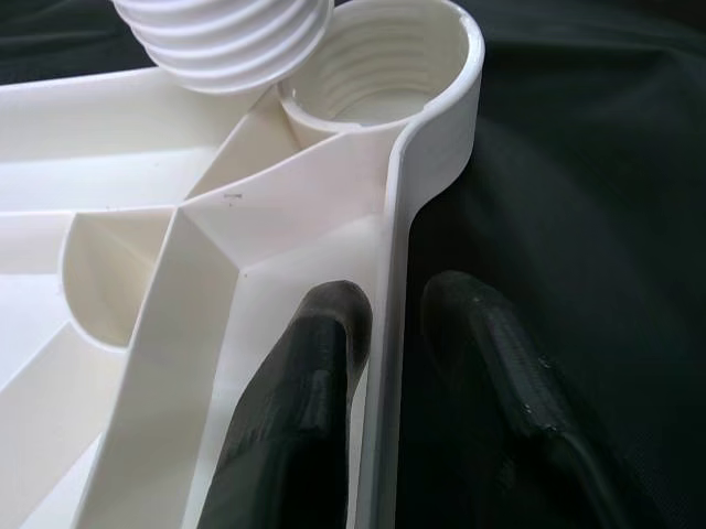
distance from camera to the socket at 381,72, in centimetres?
15.7 cm

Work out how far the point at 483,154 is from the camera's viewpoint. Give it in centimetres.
15.0 cm

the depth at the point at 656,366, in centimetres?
10.9 cm

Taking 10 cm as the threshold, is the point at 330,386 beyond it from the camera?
no

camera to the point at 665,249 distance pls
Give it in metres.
0.123 m

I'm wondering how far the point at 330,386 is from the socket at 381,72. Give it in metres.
0.128 m

